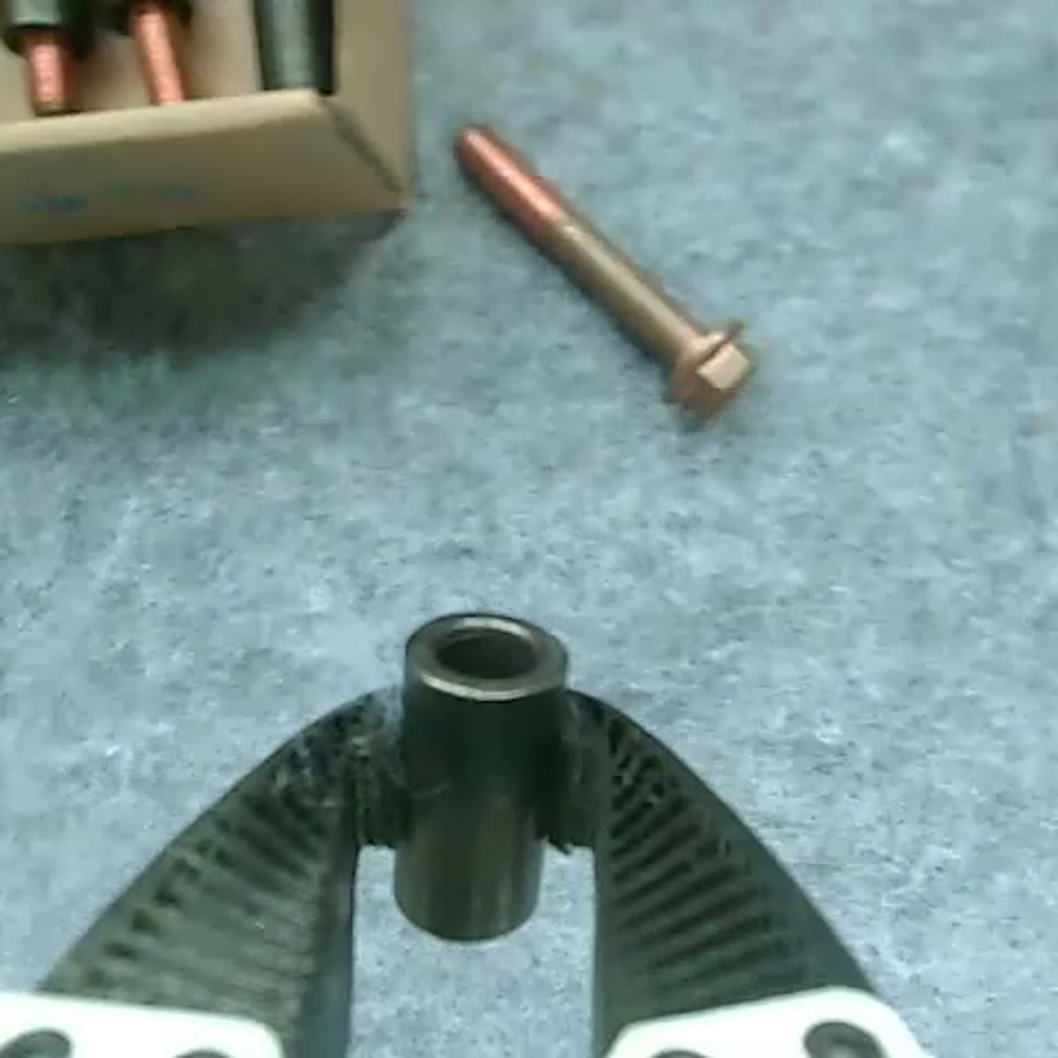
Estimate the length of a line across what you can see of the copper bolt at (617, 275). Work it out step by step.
True span ~ 7.4 cm
Edge pixels: (469, 127), (734, 392)
Span in the image = sqrt((734 - 469)**2 + (392 - 127)**2) = 375 px
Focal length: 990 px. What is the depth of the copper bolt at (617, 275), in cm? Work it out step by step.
Distance from the camera = focal length * true span / span in the image = 990 * 7.4 / 375 = 19.5 cm
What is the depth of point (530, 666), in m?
0.112
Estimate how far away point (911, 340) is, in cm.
19.0
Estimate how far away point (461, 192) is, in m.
0.202
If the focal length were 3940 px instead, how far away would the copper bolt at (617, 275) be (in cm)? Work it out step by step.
Distance from the camera = focal length * true span / span in the image = 3940 * 7.4 / 375 = 77.7 cm
